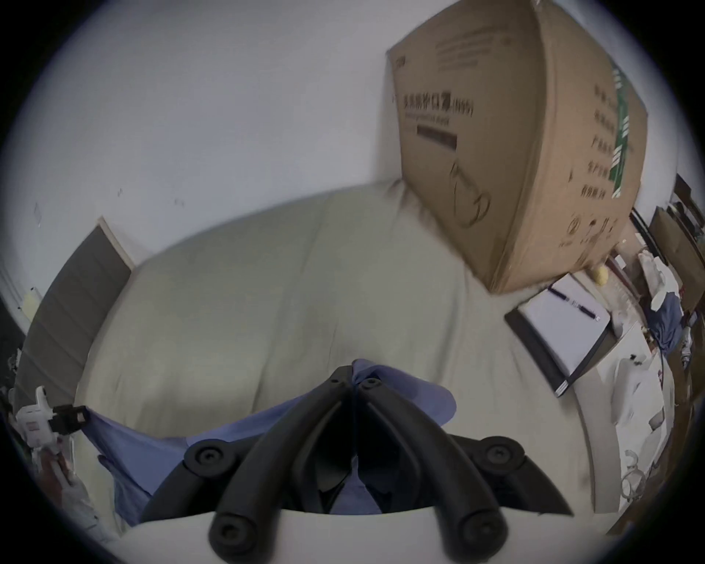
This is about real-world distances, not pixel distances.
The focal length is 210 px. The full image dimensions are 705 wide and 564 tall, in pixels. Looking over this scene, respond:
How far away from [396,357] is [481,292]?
0.20 meters

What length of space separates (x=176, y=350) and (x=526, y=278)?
0.73 m

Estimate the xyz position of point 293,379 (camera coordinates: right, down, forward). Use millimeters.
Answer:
(-87, 144, 279)

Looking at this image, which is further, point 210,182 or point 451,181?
point 210,182

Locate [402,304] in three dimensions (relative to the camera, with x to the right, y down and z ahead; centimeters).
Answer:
(8.5, 3.8, 34.3)

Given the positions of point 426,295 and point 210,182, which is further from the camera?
point 210,182

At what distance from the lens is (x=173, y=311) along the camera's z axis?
43.7cm

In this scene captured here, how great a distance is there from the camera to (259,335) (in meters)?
0.34

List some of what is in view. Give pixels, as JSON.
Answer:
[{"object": "shirt", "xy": [416, 400]}, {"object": "pen", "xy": [585, 311]}]

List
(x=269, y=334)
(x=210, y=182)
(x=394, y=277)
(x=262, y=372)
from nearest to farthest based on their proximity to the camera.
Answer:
(x=262, y=372) → (x=269, y=334) → (x=394, y=277) → (x=210, y=182)

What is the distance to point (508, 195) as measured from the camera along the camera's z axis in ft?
0.76

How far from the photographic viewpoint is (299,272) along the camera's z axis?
441mm

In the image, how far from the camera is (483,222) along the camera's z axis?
31.6 cm

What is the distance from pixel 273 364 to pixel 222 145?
2.484ft

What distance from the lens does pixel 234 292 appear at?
0.44 meters

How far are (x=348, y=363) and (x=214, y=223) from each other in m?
0.84

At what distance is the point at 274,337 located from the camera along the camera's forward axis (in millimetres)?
335

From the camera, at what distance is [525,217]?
0.21 meters
